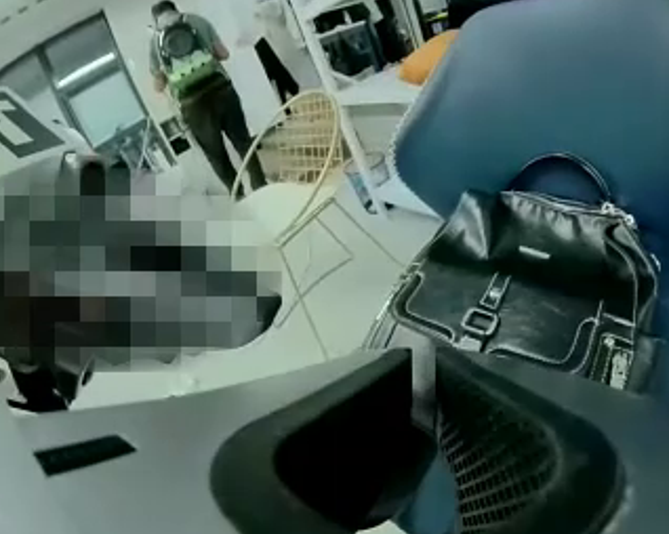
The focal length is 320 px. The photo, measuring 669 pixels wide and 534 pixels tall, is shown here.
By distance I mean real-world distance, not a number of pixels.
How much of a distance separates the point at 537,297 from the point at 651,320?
119 millimetres

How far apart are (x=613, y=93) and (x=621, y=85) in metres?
0.013

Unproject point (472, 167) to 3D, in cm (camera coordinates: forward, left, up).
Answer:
(39.5, -18.8, 13.6)

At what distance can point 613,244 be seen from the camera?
10.04 inches

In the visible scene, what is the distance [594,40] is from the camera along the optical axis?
20.6cm

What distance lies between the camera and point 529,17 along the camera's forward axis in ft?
0.824

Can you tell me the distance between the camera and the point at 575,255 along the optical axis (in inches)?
11.68

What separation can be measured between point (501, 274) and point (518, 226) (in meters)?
0.121

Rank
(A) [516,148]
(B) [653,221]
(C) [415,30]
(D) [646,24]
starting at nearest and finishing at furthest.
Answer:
(D) [646,24]
(B) [653,221]
(A) [516,148]
(C) [415,30]

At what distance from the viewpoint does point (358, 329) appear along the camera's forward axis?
1.255m

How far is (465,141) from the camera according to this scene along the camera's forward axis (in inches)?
14.94

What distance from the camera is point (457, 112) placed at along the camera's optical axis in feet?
1.201

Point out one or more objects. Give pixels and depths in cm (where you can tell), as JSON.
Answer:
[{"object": "chair", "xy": [590, 76], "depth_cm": 22.8}, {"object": "bag", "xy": [539, 278]}]

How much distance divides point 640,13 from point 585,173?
0.645 feet

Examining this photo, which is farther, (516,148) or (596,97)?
(516,148)

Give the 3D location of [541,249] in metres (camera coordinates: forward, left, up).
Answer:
(0.324, -0.242, 0.013)

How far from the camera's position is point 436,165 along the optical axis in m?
0.416

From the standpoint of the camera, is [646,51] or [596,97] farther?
[596,97]
